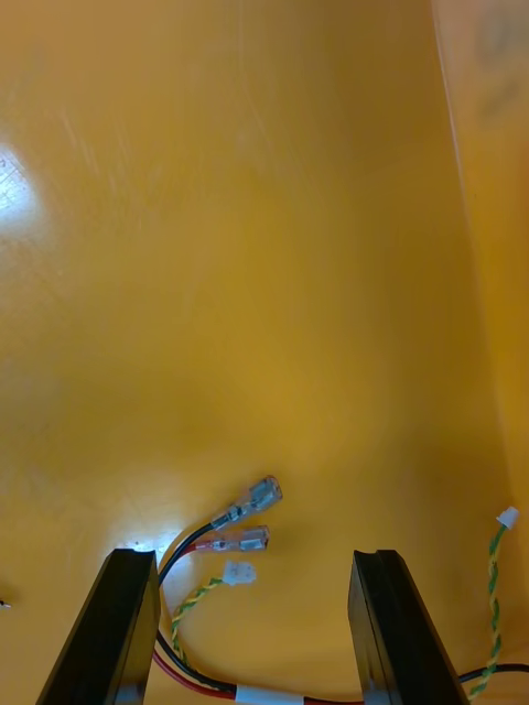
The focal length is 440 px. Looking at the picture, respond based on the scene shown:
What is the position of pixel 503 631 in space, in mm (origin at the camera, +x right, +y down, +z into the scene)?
(80, 90, 139)

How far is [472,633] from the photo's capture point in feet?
0.460

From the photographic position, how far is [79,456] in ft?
0.406

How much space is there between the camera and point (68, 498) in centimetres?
12.8

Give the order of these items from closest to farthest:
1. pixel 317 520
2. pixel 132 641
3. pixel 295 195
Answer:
pixel 132 641 → pixel 295 195 → pixel 317 520

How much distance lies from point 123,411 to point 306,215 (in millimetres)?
71

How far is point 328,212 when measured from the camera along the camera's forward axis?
4.10 inches

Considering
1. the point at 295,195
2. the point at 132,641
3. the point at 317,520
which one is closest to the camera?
the point at 132,641

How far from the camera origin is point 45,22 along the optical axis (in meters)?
0.094

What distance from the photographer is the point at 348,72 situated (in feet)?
0.314

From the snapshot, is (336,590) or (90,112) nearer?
(90,112)

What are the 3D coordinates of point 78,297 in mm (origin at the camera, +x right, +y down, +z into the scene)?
(-45, -14, 111)

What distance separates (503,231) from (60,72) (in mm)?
105

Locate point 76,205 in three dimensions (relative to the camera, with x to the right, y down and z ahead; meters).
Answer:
(-0.043, -0.035, 0.104)

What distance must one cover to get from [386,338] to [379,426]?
0.99 inches

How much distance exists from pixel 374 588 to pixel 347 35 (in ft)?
0.388

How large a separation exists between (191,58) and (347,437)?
0.331 feet

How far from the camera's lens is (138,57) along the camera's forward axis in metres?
0.095

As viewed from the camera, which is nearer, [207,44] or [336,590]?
[207,44]

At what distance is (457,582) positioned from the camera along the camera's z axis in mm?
135

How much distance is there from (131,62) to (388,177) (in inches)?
2.50

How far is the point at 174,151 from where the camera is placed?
101mm

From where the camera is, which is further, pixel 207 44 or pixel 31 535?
pixel 31 535
